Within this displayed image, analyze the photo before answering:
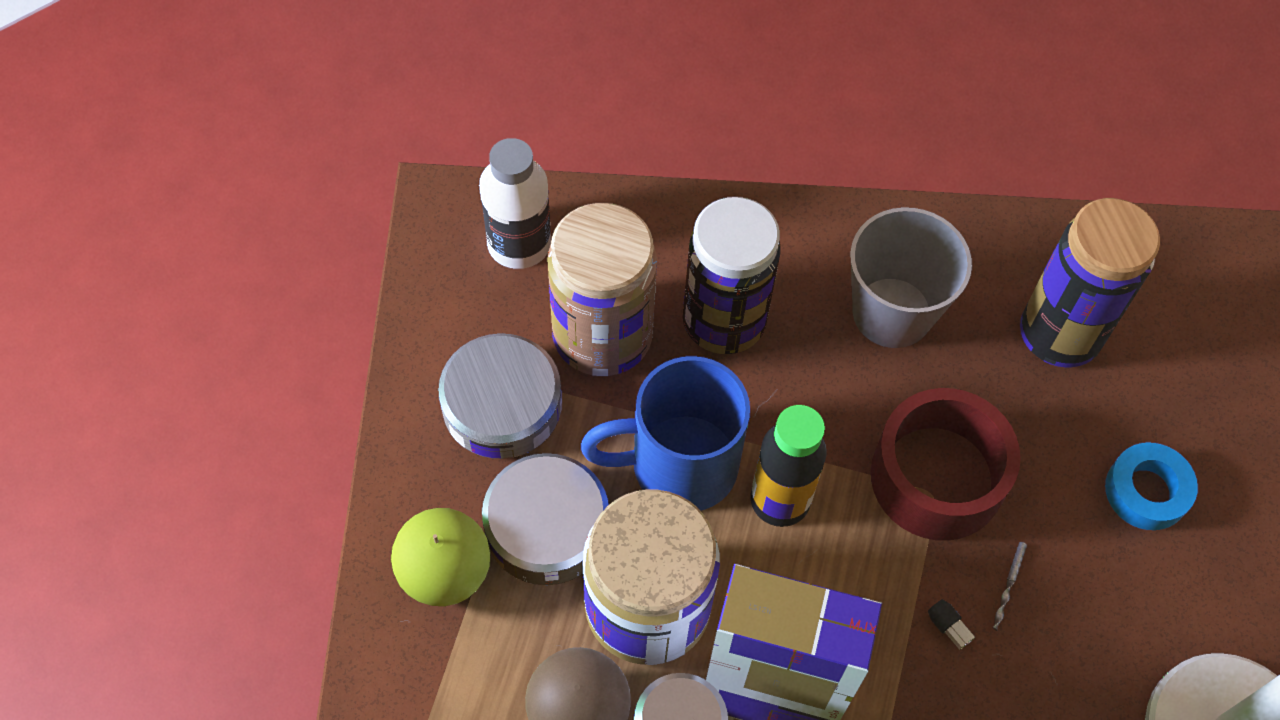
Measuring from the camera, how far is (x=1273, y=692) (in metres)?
0.90

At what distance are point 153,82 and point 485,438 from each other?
1.26 metres

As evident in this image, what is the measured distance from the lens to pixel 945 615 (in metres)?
1.02

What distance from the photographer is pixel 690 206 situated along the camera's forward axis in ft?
3.85

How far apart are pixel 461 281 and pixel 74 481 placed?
90.1 cm

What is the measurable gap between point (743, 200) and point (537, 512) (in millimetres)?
251

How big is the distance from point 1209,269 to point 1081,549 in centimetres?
25.7

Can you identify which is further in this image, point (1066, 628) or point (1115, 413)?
point (1115, 413)

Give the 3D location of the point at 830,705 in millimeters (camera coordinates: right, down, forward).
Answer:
(112, 204, 903)

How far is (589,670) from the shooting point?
0.94 meters

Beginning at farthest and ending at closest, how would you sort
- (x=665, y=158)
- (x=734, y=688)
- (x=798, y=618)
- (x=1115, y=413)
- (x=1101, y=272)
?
1. (x=665, y=158)
2. (x=1115, y=413)
3. (x=1101, y=272)
4. (x=734, y=688)
5. (x=798, y=618)

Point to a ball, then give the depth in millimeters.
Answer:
[578,688], 937 millimeters

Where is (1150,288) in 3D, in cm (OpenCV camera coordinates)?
(38.3, -5.4, 115.0)

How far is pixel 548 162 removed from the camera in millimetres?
2049

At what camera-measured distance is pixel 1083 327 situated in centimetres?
105.8

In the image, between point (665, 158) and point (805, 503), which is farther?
point (665, 158)

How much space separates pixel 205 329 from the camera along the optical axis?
1.93 m

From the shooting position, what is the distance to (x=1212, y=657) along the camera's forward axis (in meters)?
1.01
